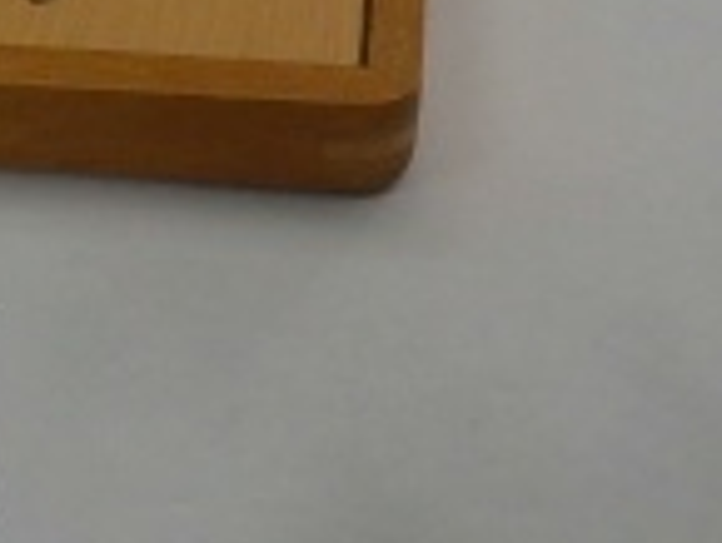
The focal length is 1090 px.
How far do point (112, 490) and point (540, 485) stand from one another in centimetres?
5.9

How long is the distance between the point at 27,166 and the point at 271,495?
0.07 meters

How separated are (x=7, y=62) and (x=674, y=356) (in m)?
0.11

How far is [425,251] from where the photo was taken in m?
0.17

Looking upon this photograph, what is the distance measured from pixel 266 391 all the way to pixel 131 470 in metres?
0.02

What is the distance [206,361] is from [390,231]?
0.123 feet

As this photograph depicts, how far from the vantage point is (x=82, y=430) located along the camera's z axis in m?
0.15

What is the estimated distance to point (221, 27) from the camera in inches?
6.75

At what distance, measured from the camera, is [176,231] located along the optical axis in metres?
0.17

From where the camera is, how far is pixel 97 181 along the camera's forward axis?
0.18 metres

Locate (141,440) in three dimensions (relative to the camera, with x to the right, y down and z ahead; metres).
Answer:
(-0.031, 0.024, 0.152)

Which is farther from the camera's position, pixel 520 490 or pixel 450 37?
pixel 450 37

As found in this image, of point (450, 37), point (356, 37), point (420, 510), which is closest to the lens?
point (420, 510)

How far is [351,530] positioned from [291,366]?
0.03m

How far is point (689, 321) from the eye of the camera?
168 mm

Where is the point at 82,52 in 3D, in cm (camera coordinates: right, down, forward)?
(-4.3, -3.4, 16.6)

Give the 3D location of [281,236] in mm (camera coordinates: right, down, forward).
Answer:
(-13, -6, 174)

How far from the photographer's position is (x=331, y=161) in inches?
6.77

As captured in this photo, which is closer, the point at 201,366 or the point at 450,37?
the point at 201,366

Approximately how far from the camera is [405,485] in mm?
150

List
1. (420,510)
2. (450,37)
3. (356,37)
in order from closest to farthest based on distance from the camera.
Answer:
(420,510) < (356,37) < (450,37)

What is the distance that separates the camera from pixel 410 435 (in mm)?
155
